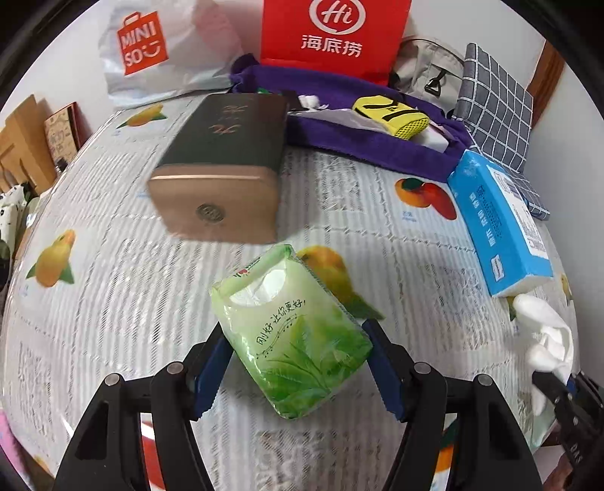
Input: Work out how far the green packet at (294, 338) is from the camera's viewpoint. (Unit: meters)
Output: 0.096 m
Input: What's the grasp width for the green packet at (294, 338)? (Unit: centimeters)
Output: 5.0 cm
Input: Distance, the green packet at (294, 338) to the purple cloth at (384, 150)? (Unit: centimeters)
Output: 20.5 cm
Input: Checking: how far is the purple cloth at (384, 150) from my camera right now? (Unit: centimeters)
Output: 20.7 cm
